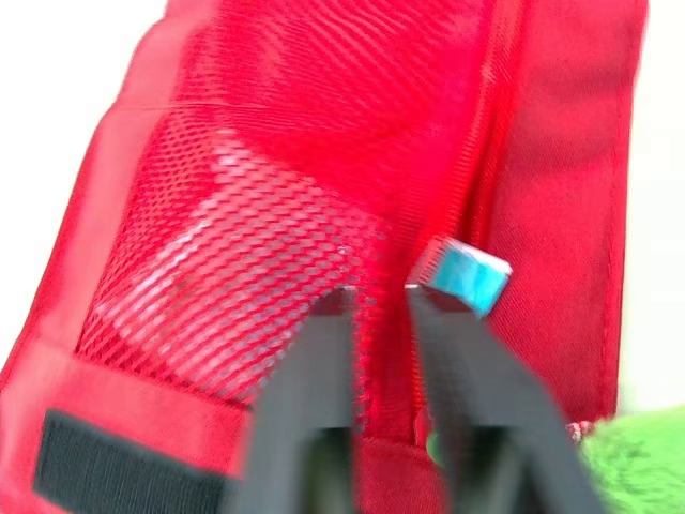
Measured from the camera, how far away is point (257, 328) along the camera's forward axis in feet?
0.36

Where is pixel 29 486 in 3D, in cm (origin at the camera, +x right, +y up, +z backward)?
(-9.3, -6.7, -12.3)

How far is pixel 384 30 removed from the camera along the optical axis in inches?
5.17

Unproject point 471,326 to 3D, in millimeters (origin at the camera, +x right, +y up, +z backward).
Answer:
(23, -12, -76)

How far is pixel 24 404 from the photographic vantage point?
0.13 m

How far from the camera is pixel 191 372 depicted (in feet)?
0.37

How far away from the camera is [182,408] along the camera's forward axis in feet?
0.36

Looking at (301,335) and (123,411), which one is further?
(123,411)

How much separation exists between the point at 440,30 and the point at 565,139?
5.2 cm

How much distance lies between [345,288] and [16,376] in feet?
0.39

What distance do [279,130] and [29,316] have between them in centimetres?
10.9

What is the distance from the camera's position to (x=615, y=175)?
0.410 feet

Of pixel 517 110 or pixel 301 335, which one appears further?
pixel 517 110

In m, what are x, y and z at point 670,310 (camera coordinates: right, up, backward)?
(0.086, -0.014, -0.110)

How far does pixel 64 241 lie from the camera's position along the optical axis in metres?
0.15

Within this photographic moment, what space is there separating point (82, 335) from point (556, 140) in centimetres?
15.7

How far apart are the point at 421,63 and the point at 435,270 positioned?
0.207 feet

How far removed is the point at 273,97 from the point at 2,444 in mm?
140

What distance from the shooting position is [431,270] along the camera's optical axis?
11.3 cm

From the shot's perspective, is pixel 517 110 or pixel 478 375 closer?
pixel 478 375

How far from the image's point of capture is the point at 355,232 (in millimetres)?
113
